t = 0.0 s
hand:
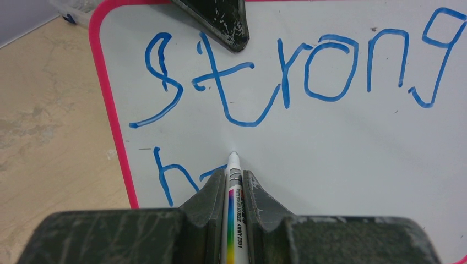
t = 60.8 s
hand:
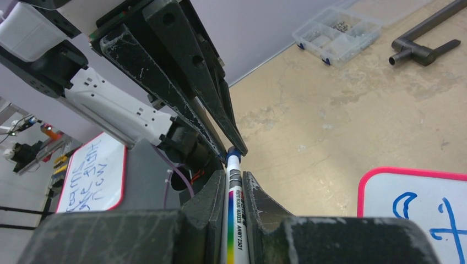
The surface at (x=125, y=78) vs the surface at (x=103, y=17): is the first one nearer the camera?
No

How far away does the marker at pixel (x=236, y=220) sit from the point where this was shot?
3.8 inches.

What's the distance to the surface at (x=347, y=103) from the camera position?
I'd say 19.9 inches.

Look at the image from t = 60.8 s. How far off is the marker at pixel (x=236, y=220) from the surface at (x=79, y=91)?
It's about 17.8 inches.

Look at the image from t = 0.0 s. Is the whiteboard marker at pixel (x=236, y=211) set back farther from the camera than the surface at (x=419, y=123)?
No

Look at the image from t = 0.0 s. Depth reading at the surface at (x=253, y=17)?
I'd say 5.9 inches.

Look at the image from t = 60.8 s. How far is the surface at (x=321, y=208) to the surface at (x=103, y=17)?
15.9 inches

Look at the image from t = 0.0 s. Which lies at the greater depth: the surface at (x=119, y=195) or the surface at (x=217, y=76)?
The surface at (x=119, y=195) lies farther out.

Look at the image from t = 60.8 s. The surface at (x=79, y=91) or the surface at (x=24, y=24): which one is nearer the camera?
Looks like the surface at (x=24, y=24).

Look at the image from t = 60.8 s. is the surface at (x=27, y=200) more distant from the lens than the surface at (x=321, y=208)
Yes

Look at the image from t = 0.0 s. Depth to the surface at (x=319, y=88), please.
Roughly 6.8 inches from the viewpoint.

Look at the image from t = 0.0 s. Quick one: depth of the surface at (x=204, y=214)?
Its depth is about 3.1 inches.

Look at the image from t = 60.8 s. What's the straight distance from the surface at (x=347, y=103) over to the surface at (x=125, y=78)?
Straight line: 24.2 inches.

